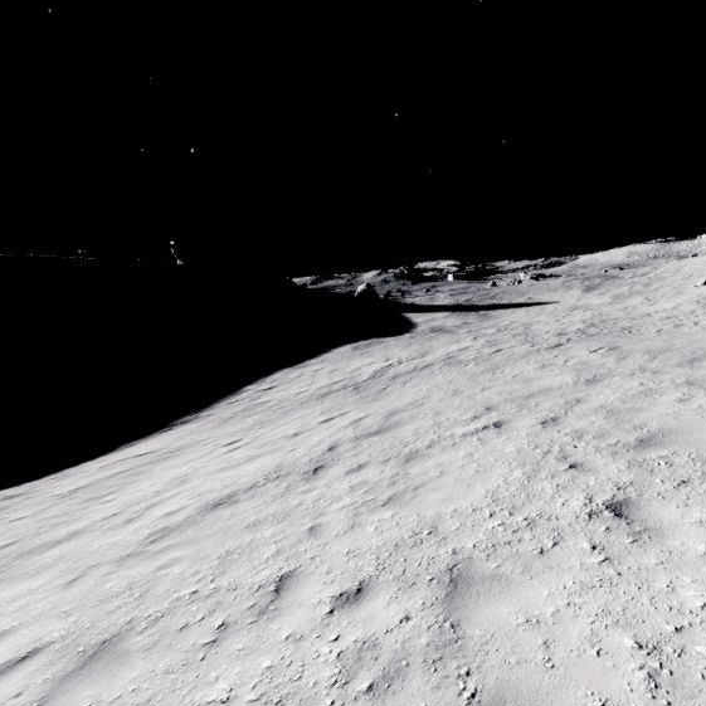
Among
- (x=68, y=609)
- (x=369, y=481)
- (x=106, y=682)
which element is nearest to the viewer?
(x=106, y=682)

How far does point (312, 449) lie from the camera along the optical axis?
1089 centimetres

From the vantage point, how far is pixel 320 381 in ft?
71.2

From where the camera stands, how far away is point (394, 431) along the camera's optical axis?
10.6 meters

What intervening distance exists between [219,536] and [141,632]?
2280 mm

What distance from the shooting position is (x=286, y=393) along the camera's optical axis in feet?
68.2

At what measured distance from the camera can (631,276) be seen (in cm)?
4581

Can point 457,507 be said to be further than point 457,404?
No

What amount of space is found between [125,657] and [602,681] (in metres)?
4.61

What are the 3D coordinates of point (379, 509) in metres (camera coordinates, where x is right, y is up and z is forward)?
(0.42, -2.53, 6.57)

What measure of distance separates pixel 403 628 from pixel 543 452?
173 inches

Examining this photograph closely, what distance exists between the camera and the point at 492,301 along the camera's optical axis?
5067cm

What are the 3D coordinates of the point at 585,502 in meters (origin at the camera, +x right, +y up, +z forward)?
(2.95, -1.91, 5.24)

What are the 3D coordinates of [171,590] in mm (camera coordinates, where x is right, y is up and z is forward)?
(-2524, -3310, 5562)

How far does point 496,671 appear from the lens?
319 centimetres

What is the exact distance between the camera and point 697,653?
9.71 ft

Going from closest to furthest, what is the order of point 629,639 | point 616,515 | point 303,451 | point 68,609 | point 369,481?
point 629,639, point 616,515, point 68,609, point 369,481, point 303,451

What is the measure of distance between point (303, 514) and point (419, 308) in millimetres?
50649

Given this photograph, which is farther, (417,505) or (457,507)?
(417,505)

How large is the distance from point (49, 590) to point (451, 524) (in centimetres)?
656

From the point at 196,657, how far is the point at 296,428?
969 cm

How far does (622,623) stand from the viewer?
3.36 metres

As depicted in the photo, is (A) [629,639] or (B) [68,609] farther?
(B) [68,609]
